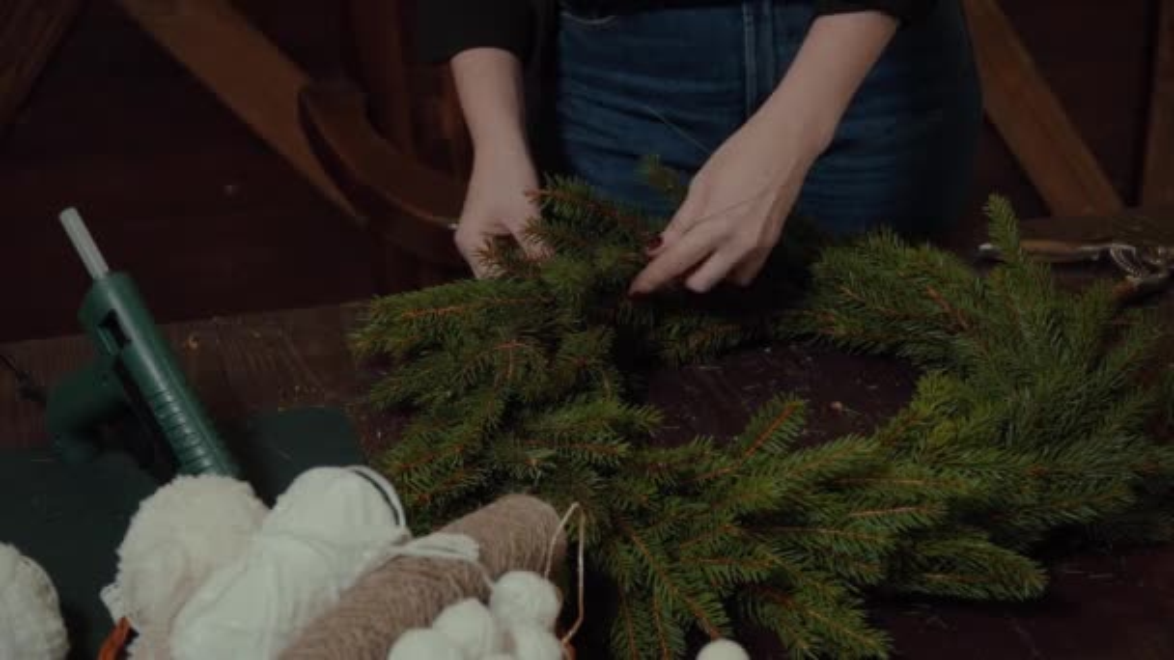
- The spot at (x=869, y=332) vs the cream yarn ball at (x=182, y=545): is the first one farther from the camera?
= yep
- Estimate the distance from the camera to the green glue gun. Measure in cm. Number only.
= 120
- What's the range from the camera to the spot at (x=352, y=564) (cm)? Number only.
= 96
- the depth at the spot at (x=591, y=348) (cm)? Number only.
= 121
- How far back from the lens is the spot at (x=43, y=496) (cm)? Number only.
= 122
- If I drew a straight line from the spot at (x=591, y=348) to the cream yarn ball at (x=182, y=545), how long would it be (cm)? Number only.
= 31
